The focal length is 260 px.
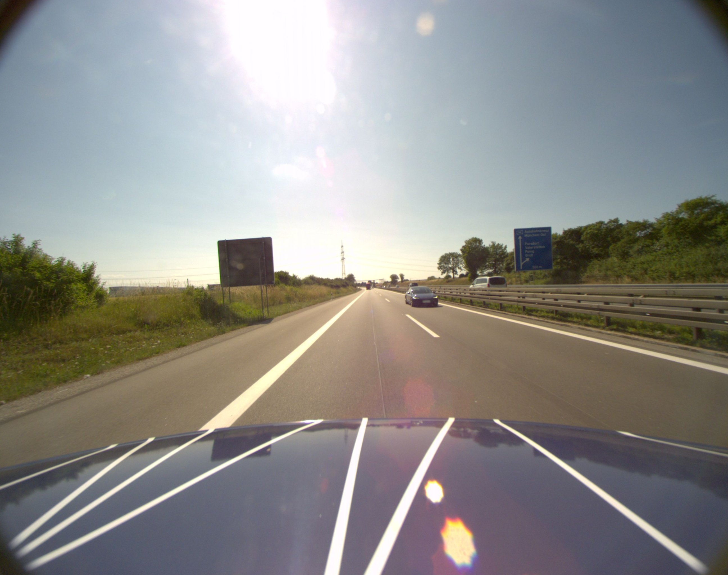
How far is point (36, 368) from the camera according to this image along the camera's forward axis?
5751 millimetres

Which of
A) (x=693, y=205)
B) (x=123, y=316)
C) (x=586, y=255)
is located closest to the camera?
(x=123, y=316)

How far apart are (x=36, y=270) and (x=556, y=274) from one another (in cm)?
4390

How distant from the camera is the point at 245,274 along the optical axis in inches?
636

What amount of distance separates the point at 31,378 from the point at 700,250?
3721 centimetres

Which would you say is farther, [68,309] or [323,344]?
[68,309]

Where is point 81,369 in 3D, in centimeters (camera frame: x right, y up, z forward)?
(-696, -193, 627)

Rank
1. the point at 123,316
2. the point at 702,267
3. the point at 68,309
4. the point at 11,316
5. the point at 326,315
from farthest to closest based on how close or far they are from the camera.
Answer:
1. the point at 702,267
2. the point at 326,315
3. the point at 123,316
4. the point at 68,309
5. the point at 11,316

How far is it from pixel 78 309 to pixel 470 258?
58.4 m

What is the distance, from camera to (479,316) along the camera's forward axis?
12.4 m

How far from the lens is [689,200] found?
21621 mm

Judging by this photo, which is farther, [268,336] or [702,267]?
[702,267]

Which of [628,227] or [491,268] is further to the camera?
[491,268]

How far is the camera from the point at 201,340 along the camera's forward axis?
8.91m

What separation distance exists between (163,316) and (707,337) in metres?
16.5

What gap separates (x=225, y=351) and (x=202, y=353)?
0.64 m

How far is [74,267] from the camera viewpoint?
30.9ft

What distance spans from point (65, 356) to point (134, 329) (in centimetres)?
273

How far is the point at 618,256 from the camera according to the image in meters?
27.0

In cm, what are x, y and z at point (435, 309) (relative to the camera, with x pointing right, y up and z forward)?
(453, -123, 1646)

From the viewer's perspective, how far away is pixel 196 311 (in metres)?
12.3

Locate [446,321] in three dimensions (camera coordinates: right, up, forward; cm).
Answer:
(351, -136, 1111)

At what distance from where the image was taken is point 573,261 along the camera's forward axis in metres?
34.1
